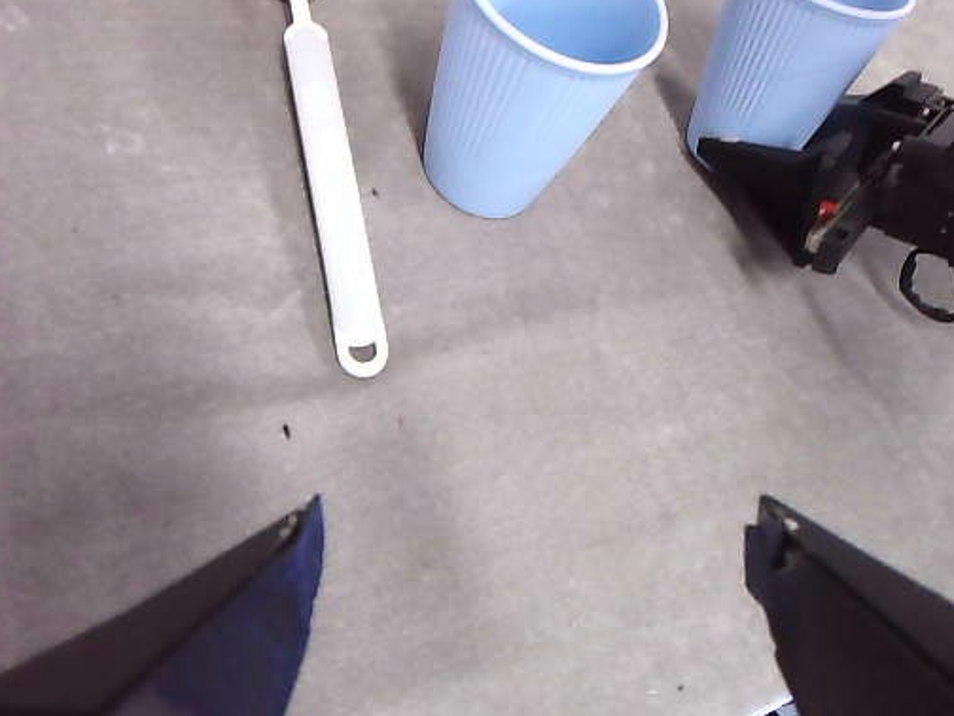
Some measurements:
### Which side of the fingers is the brush at pixel <326, 184> on, and how far over? Answer in metres.
left by 0.086

### how much further does the gripper need to advance to be level with the brush at pixel <326, 184>
Answer in metres. Leave out the unit.
0.236

### Compute the up-down displacement of the brush at pixel <326, 184> from the gripper's pointing axis in the tool frame. Answer in metres.
up by 0.015

